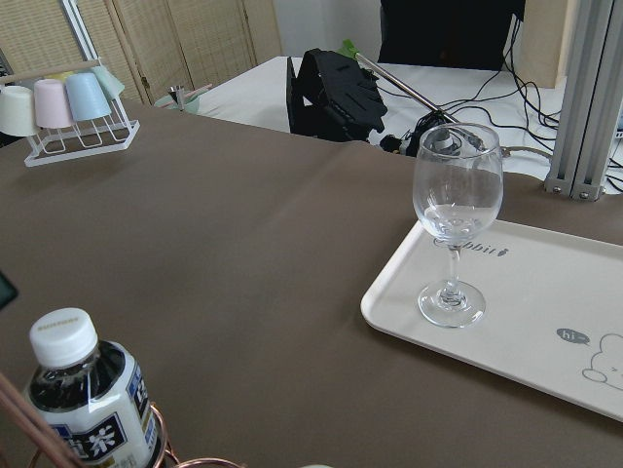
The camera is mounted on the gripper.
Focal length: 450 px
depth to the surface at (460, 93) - 1.202 m
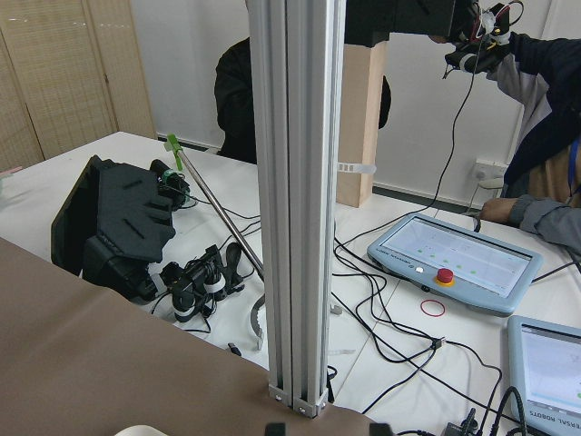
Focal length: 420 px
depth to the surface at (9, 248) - 0.787 m
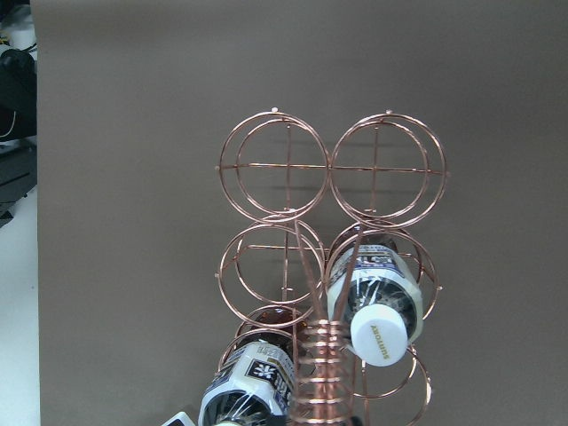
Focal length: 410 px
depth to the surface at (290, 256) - 0.477 m
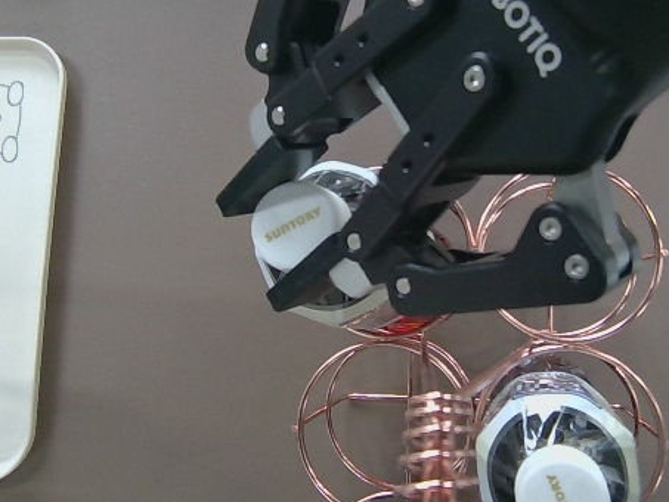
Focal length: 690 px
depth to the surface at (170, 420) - 0.469 m
